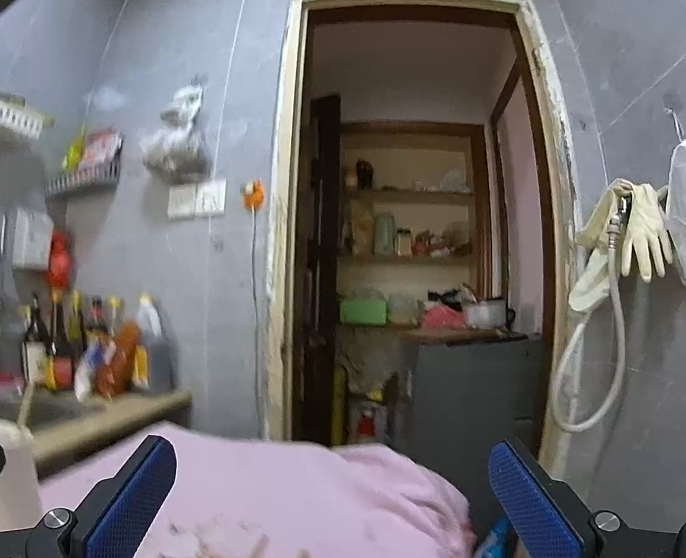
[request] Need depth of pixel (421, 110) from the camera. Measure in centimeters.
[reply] 212.0 centimeters
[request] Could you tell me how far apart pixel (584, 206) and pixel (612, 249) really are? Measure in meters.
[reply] 0.215 meters
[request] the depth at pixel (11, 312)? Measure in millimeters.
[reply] 766 millimeters
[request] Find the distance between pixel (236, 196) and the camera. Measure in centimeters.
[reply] 91.7 centimeters
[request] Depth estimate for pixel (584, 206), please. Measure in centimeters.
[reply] 79.4 centimeters
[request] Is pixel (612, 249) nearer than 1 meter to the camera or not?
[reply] yes
